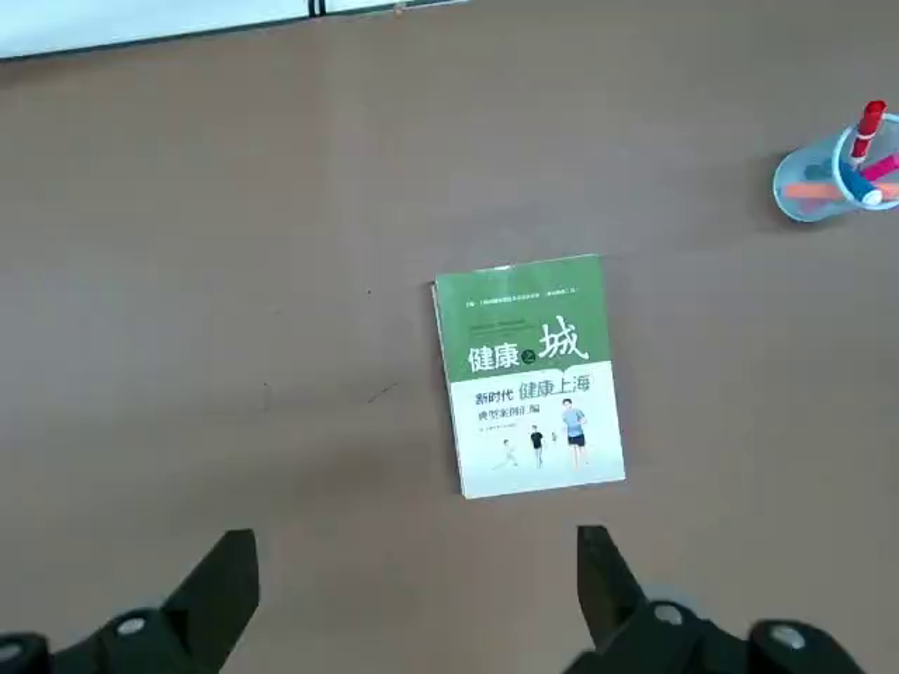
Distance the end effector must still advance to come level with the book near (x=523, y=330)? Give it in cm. Approx. 42.0 cm
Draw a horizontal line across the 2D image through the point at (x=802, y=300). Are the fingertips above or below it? Below
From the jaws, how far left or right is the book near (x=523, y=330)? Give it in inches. 3.2 in right
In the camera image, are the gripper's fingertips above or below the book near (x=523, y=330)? Below
